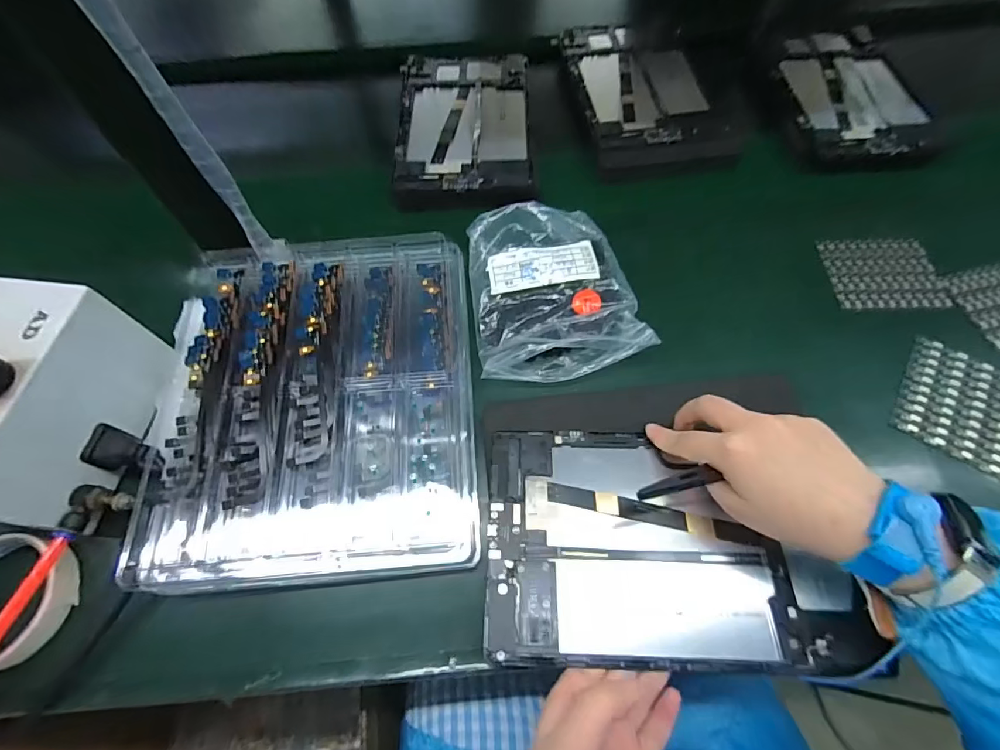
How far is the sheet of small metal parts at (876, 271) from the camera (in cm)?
43.0
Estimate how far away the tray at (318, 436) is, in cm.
35.8
